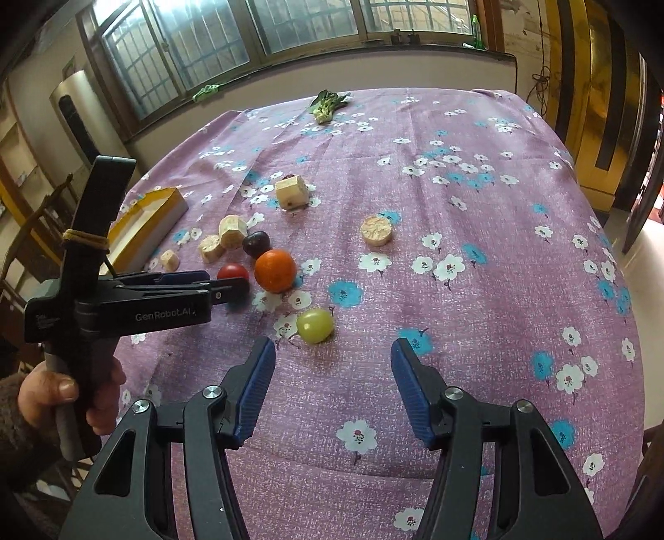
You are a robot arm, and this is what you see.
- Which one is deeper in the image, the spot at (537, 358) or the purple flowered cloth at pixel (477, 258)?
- The purple flowered cloth at pixel (477, 258)
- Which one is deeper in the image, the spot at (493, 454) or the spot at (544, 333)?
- The spot at (544, 333)
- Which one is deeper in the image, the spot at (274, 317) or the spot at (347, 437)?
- The spot at (274, 317)
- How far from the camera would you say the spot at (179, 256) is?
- 11.4 inches
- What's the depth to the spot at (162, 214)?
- 12.6 inches
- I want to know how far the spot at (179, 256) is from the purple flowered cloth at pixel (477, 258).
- 13.2 inches
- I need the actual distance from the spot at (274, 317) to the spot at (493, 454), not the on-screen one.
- 7.6 inches
